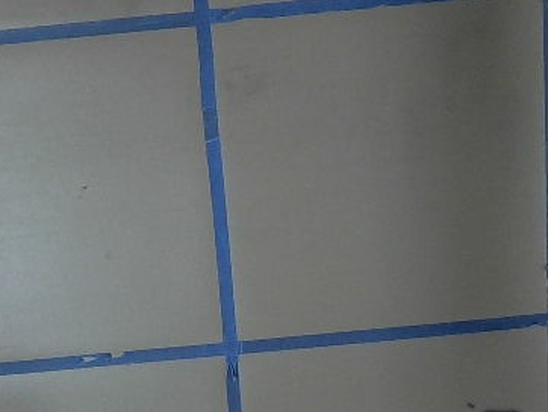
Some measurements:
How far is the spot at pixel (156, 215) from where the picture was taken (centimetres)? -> 49.9
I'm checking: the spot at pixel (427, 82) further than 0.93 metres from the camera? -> no
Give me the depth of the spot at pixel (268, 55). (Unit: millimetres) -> 484
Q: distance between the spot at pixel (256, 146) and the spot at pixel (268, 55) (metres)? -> 0.064
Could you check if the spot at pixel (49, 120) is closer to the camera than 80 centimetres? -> yes
